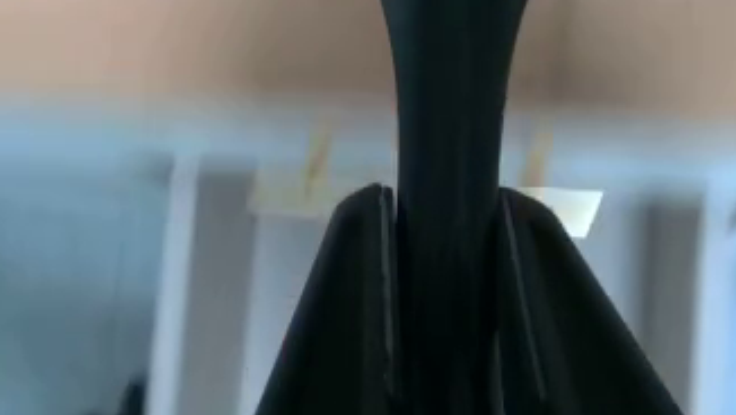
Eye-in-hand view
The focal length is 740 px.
Prompt: What depth does the camera see the spot at pixel 728,100 at?
Response: 17.5cm

Prompt: What depth does the camera see the spot at pixel 694,93 at?
Response: 17.6cm

Prompt: What depth does the camera see the spot at pixel 723,127 at?
Response: 17.4cm

Prompt: What depth does the camera see the spot at pixel 294,28 at?
Response: 19.4cm

